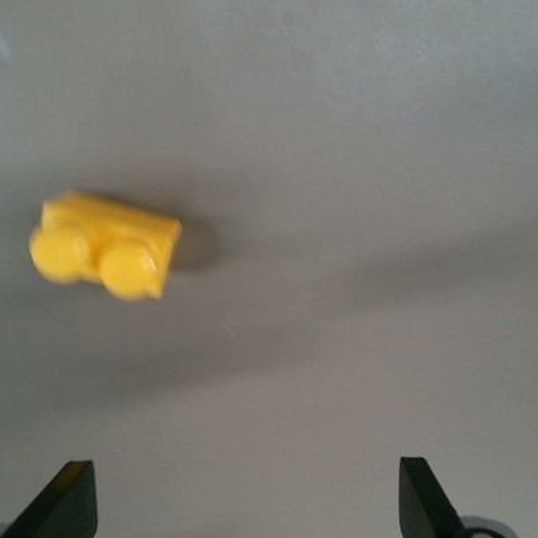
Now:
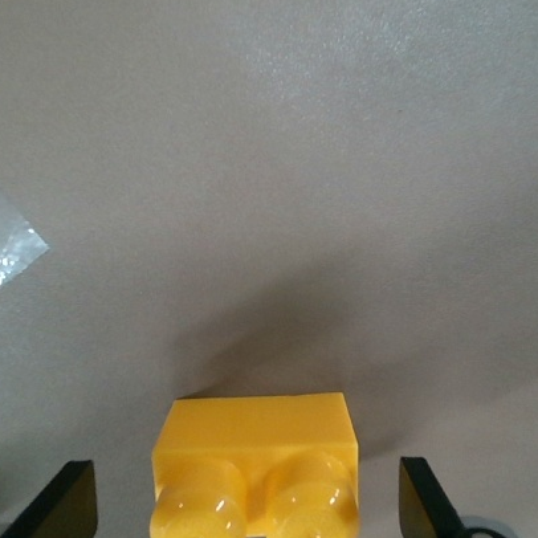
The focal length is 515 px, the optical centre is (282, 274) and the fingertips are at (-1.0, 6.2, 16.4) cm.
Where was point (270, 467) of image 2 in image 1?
[116, 237]
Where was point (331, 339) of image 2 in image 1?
[187, 190]
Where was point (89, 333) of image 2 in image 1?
[24, 126]
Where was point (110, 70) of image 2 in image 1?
out of view
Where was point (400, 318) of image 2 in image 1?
[234, 188]
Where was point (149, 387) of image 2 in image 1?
[56, 175]
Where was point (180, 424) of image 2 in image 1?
[68, 199]
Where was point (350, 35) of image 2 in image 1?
out of view
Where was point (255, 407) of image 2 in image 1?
[121, 209]
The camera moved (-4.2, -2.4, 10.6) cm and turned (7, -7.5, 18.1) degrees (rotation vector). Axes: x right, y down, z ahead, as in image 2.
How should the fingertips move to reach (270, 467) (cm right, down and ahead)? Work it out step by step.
Same point in image 1: (116, 237)
Lens distortion: small
Without the rotation = (116, 237) rotated by (-7, 7.5, -18.1) degrees = (193, 341)
Disparity in y = 341 - 467 = -126 px
Pixels from centre = 341 - 274 = 67 px
Depth = (focal length × move down - pixels from centre × move ahead) / disparity = (515 × (-2.4) - 67 × 10.6) / (-126) = (-1236 - 710.2) / (-126) = -1946.2 / (-126) = 15.4 cm
Right of the camera = (x - centre x) × depth / focal length = (270 - 282) × 15.4 / 515 = -0.4 cm
Down from the camera = (y - centre y) × depth / focal length = (467 - 274) × 15.4 / 515 = 5.8 cm
From the fingertips = (right, down, depth) - fingertips = (-0.4, 5.8, 15.4) - (-1.0, 6.2, 16.4) = (0.6, -0.4, -1.0) cm
Would the fingertips close on that exact spot? yes
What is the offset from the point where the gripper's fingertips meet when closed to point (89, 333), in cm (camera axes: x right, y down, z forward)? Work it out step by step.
Same point in image 1: (24, 126)
Lens distortion: small
Without the rotation = (24, 126) rotated by (-7, 7.5, -18.1) degrees = (86, 268)
Disparity in y = 268 - 333 = -65 px
Pixels from centre = 268 - 274 = -6 px
Depth = (focal length × move down - pixels from centre × move ahead) / disparity = (515 × (-2.4) - (-6) × 10.6) / (-65) = (-1236 - (-63.6)) / (-65) = -1172.4 / (-65) = 18.0 cm
Right of the camera = (x - centre x) × depth / focal length = (89 - 282) × 18.0 / 515 = -6.7 cm
Down from the camera = (y - centre y) × depth / focal length = (333 - 274) × 18.0 / 515 = 2.1 cm
From the fingertips = (right, down, depth) - fingertips = (-6.7, 2.1, 18.0) - (-1.0, 6.2, 16.4) = (-5.7, -4.1, 1.6) cm
Would the fingertips close on that exact spot? no
